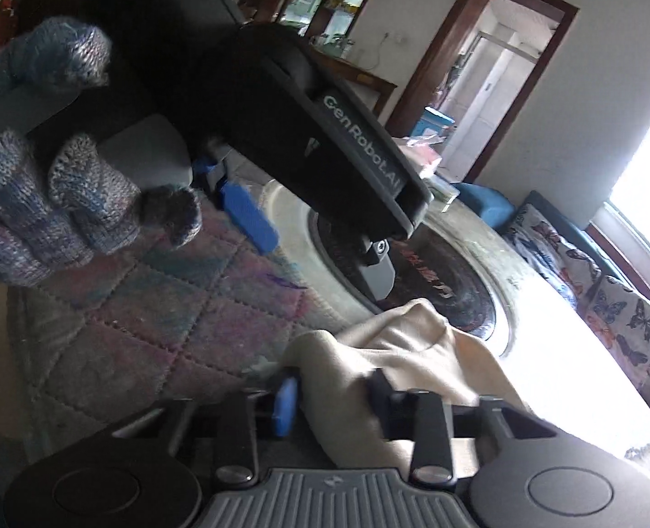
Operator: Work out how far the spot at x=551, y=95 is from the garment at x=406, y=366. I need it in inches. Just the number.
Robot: 91.1
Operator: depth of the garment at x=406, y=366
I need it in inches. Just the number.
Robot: 6.4
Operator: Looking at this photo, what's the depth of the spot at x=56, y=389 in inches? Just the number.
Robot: 4.3
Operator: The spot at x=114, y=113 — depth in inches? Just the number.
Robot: 3.1
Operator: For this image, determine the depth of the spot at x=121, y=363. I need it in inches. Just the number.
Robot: 5.4
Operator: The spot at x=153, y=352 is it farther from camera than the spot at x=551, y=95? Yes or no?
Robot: No.
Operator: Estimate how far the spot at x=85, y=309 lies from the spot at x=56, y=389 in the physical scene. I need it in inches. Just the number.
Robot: 2.0
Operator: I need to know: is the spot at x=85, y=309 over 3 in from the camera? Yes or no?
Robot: Yes.
